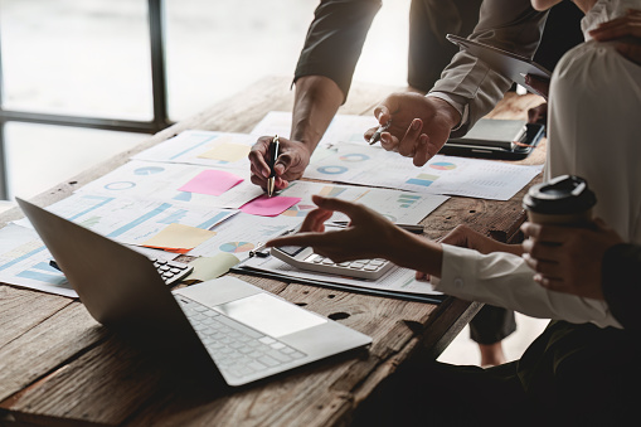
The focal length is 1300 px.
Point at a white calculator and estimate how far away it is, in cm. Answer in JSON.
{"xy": [329, 265], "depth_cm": 143.1}
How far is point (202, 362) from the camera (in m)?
1.18
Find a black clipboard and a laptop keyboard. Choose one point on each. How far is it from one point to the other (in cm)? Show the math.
Black clipboard: pixel (340, 285), depth ≈ 139.4 cm
Laptop keyboard: pixel (236, 343), depth ≈ 124.5 cm
Gap in the image plane ≈ 11.3 cm
Depth gap = 139.4 − 124.5 = 14.9 cm
Distance = √(gap in the image plane² + depth gap²) = √(11.3² + 14.9²) = 18.7 cm
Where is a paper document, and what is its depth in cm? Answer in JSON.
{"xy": [423, 176], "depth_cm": 176.8}
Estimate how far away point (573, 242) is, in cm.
119.2
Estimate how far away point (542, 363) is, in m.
1.46
